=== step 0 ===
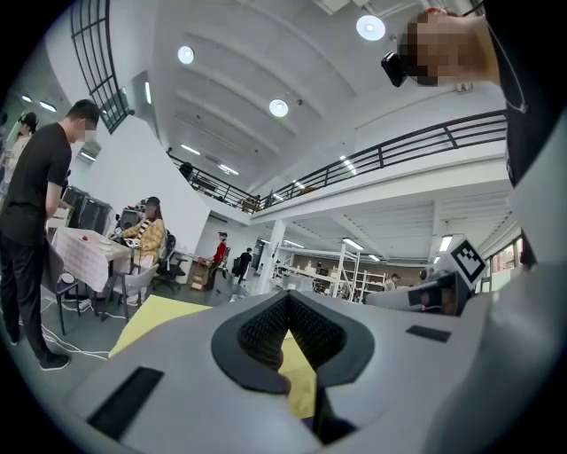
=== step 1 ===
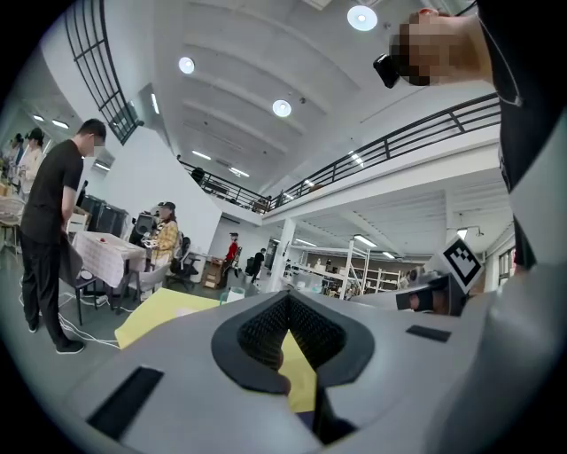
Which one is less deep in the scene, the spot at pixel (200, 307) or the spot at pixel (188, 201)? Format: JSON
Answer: {"value": "spot at pixel (200, 307)"}
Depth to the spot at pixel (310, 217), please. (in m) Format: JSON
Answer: {"value_m": 3.3}
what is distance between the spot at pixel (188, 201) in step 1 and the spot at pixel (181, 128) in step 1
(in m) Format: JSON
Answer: {"value_m": 5.6}
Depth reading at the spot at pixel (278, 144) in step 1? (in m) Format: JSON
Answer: {"value_m": 5.9}
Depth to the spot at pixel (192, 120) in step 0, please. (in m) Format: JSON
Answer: {"value_m": 4.9}
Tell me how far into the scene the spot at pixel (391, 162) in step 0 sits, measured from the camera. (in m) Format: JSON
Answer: {"value_m": 1.9}
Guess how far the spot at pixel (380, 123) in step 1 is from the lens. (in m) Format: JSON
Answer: {"value_m": 2.3}
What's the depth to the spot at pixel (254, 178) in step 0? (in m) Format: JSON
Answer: {"value_m": 8.5}
